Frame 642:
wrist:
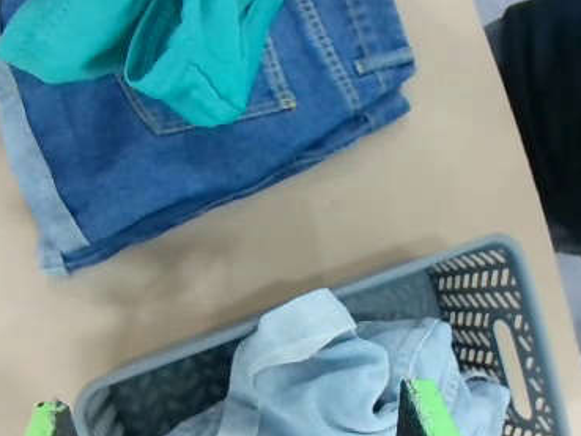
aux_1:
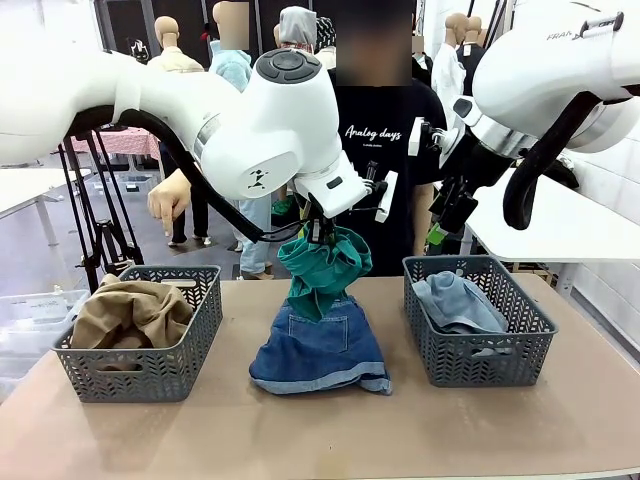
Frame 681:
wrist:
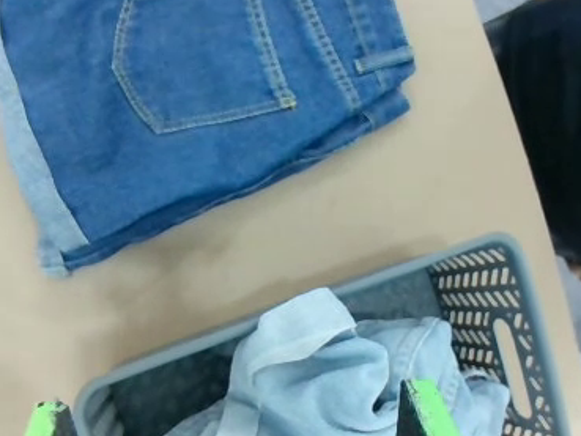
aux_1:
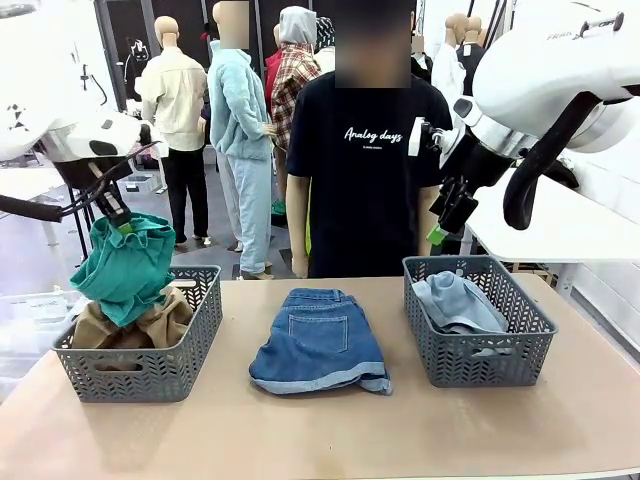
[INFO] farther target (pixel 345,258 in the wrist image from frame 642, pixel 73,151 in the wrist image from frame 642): pixel 345,258 in the wrist image from frame 642
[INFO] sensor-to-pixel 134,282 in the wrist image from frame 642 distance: 16.9 inches
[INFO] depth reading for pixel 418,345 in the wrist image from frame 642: 12.8 inches
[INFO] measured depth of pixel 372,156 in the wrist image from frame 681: 18.8 inches
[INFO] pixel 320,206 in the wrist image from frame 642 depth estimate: 18.3 inches
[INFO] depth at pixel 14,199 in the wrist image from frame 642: 16.4 inches
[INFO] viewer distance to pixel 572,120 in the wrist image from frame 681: 21.2 inches
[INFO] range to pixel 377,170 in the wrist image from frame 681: 18.8 inches
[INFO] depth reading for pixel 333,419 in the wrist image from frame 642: 11.4 inches
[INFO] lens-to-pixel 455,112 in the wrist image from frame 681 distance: 19.7 inches
